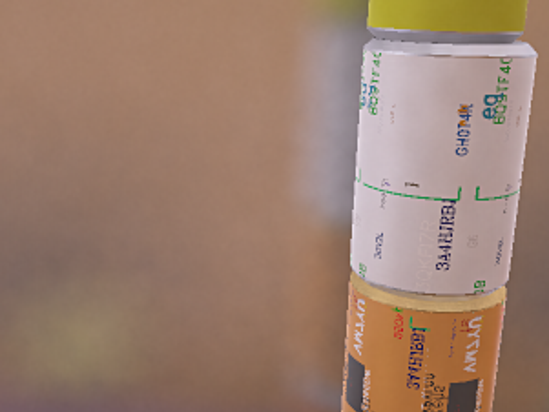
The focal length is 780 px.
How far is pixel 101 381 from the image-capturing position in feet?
1.41

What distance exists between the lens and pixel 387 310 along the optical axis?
1.149 feet

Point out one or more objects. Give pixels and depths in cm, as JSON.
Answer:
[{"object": "can", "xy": [440, 166], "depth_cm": 32.3}]

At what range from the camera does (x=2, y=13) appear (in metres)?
0.37

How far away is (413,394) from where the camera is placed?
1.161 feet

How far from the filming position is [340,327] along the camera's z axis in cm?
44.0

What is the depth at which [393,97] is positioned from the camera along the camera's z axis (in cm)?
32.7

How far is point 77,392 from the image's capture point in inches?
16.93

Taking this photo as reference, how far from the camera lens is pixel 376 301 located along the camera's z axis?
35.4 centimetres
